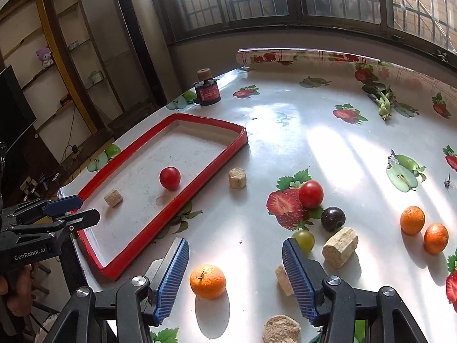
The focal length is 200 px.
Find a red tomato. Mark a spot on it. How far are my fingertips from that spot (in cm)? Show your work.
Where the fingertips would meet: pixel (235, 245), depth ≈ 12.9 cm
Red tomato: pixel (311, 192), depth ≈ 21.4 cm
Forward = object depth - fingertip depth = 21.4 - 12.9 = 8.5 cm
Right of the fingertips ≈ 8.5 cm
Down from the fingertips ≈ -3.3 cm
Total distance = √(forward² + right² + down²) = √(8.5² + 8.5² + (-3.3)²) = 12.5 cm
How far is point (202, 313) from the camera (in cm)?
17.3
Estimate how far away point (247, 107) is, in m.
0.43
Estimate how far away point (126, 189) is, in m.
0.32
